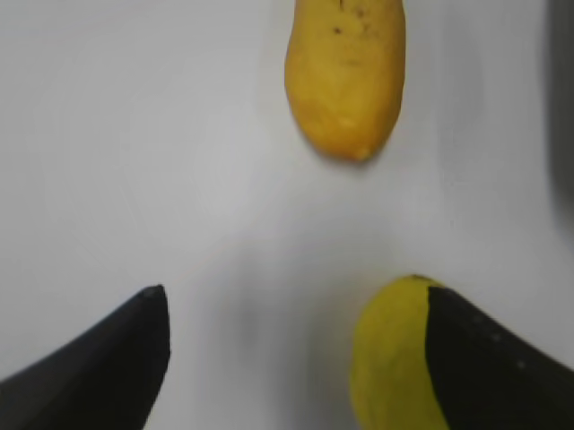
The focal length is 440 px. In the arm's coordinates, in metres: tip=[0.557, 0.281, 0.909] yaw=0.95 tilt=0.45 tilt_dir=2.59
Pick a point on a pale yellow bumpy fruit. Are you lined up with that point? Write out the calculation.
Pale yellow bumpy fruit: pixel (347, 44)
Where the gripper would land: (298, 277)
Gap right in the picture ≈ 0.022 m
Gap up in the picture ≈ 0.109 m
Picture right, in the arm's axes = (cos(yaw), sin(yaw)) = (cos(0.95), sin(0.95)) = (0.582, 0.813)
Picture up, in the arm's axes = (-sin(yaw), cos(yaw)) = (-0.813, 0.582)
Move = gap right × picture right + gap up × picture up = 0.022 × (0.582, 0.813) + 0.109 × (-0.813, 0.582) = (-0.076, 0.081) m
Goal = tip + move = (0.557, 0.281) + (-0.076, 0.081) = (0.481, 0.362) m
Distance to move = √((-0.076)² + 0.081²) = 0.111 m
Lined up (within 0.02 m)? 0.111 ≥ 0.02, so no
